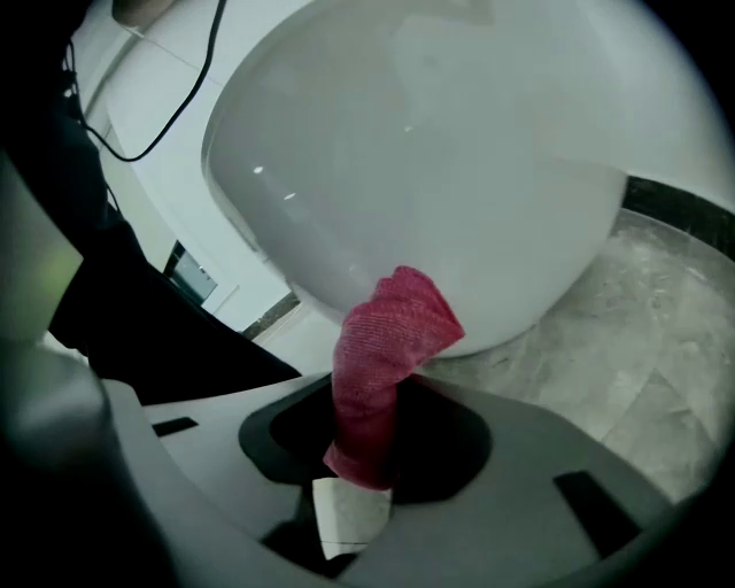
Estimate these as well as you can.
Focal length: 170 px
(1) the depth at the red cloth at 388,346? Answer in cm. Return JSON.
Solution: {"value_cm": 7.4}
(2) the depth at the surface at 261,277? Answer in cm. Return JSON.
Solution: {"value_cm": 94.0}
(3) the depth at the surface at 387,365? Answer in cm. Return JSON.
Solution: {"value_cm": 7.4}
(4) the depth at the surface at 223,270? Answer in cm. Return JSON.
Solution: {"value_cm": 88.6}
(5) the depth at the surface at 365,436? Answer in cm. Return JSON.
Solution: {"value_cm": 7.2}
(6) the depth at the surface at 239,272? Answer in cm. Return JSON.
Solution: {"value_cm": 90.7}
